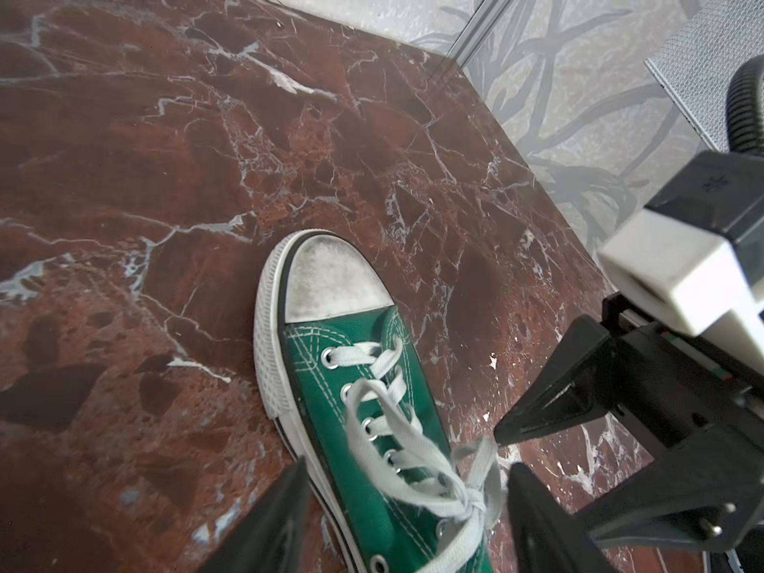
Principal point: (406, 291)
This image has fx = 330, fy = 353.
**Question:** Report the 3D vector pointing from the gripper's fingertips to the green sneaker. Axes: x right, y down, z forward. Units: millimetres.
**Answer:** [-30, -14, 61]

